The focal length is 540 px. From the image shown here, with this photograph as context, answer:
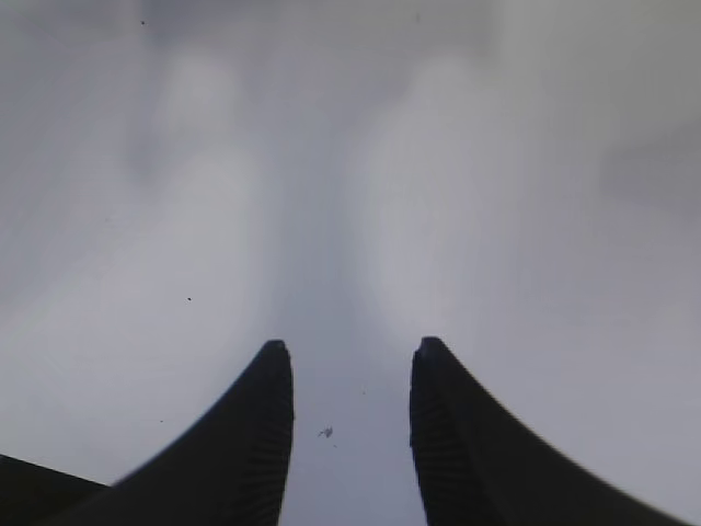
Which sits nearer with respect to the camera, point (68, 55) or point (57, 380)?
point (68, 55)

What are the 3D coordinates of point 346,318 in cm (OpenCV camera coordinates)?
(-0.3, 4.1, 29.1)

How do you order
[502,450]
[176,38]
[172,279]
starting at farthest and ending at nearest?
[172,279] → [176,38] → [502,450]

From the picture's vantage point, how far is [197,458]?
0.074 m

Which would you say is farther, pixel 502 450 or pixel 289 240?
pixel 289 240

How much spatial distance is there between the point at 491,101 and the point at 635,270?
11.6 centimetres

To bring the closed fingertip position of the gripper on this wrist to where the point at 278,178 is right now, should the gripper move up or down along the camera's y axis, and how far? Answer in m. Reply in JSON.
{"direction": "up", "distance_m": 0.059}

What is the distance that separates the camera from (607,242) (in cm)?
27.9

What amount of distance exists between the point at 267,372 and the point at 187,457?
0.087 feet

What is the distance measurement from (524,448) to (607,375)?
0.814 ft

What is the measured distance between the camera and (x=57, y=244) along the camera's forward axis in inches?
11.31

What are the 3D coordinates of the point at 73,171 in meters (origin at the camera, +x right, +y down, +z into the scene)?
(-0.144, -0.037, 0.279)

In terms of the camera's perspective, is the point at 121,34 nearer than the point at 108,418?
Yes

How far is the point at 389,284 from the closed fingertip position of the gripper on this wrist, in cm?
16.7

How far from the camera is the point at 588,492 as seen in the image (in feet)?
0.214

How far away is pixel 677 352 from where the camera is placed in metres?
0.289

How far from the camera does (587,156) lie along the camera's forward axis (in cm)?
27.1

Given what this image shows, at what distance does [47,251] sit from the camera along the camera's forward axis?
28.8cm

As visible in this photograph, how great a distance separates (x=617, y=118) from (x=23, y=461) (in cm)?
37.6

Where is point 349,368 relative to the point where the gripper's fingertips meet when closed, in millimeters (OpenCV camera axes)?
(0, 44, 176)

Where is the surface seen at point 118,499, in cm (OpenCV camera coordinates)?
(-2.8, 3.0, 6.4)

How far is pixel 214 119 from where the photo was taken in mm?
272

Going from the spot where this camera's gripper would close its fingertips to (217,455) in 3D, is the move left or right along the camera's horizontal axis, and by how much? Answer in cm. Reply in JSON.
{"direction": "left", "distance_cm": 1.7}

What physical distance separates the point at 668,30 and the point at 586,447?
0.723ft

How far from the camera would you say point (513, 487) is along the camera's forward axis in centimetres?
6.7

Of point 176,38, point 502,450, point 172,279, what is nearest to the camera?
point 502,450

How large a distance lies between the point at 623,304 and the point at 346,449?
0.170 m
